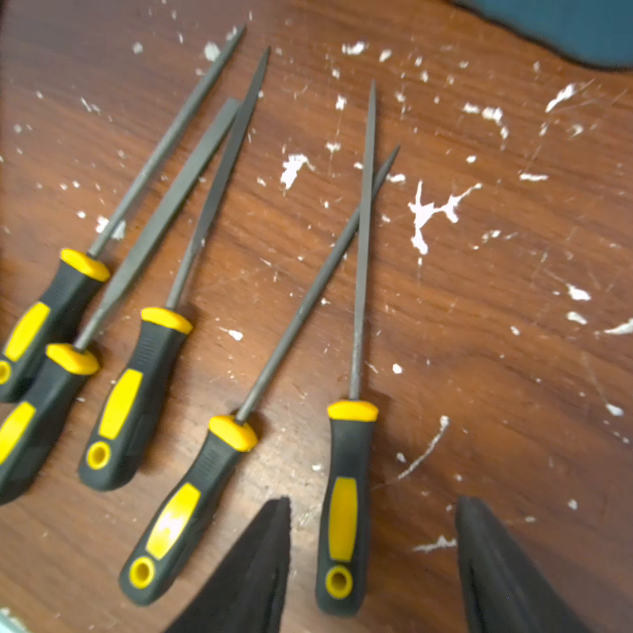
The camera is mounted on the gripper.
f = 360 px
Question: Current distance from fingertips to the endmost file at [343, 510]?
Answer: Approximately 21 mm

